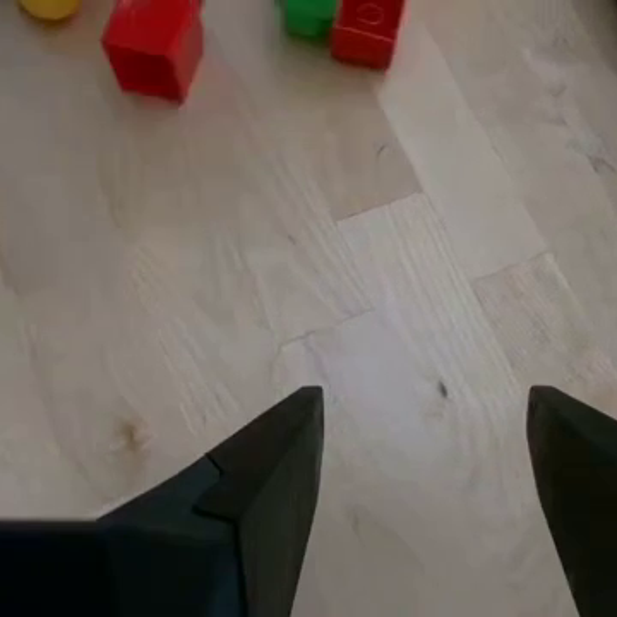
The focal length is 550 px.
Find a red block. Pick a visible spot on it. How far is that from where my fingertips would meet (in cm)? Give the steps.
Where the fingertips would meet: at (427, 407), depth ~ 10.9 cm
Red block: at (155, 26), depth ~ 24.3 cm
Forward = object depth - fingertip depth = 24.3 - 10.9 = 13.4 cm
Right of the fingertips ~ -10.8 cm
Down from the fingertips ~ -14.6 cm
Total distance = sqrt(forward**2 + right**2 + down**2) = sqrt(13.4**2 + (-10.8)**2 + (-14.6)**2) = 22.6 cm
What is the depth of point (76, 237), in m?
0.243
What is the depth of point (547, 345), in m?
0.261
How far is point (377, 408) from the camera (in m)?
0.240
